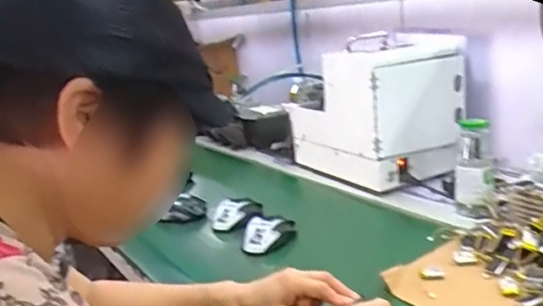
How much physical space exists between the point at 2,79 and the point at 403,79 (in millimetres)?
736

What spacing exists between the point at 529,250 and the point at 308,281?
322mm

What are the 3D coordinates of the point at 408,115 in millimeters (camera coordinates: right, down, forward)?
(256, -71, 1023)

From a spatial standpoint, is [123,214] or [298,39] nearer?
[123,214]

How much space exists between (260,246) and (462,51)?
55.7cm

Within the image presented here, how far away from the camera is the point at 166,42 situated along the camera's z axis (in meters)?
0.448

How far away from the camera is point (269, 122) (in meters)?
0.508

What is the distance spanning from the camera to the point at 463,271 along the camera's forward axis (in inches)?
29.61

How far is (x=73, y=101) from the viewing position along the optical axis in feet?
1.300

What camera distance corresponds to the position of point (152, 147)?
1.451ft

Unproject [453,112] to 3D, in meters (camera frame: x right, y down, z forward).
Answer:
(0.360, -0.081, 1.075)

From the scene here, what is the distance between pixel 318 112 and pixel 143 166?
2.579ft

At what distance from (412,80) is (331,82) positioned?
0.554 feet

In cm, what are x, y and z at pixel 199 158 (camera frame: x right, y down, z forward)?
(-22.1, 1.7, 166.4)

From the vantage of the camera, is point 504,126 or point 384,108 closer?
point 384,108

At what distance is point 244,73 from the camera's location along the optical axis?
1.813 meters

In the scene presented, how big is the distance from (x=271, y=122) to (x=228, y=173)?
3.977ft

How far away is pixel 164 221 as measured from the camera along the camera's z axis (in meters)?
1.015

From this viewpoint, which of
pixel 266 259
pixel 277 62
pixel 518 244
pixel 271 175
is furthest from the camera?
pixel 277 62

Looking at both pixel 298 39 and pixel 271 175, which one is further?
pixel 298 39

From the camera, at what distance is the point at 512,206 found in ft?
2.783

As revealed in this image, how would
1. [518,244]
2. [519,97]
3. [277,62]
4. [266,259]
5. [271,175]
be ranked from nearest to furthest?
1. [518,244]
2. [266,259]
3. [519,97]
4. [271,175]
5. [277,62]

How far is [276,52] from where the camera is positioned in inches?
70.25
